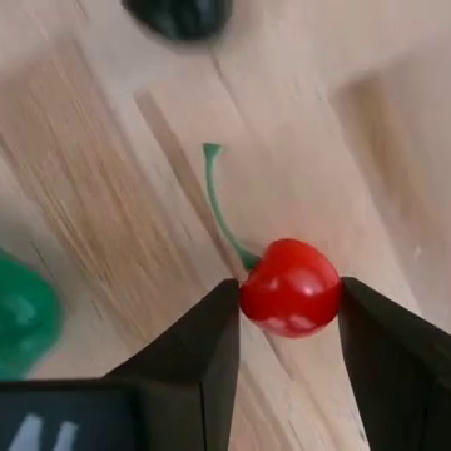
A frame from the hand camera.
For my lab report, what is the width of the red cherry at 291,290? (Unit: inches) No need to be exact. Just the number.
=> 1
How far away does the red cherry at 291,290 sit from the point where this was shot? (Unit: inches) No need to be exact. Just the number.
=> 4
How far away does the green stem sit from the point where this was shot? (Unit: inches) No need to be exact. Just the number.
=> 5
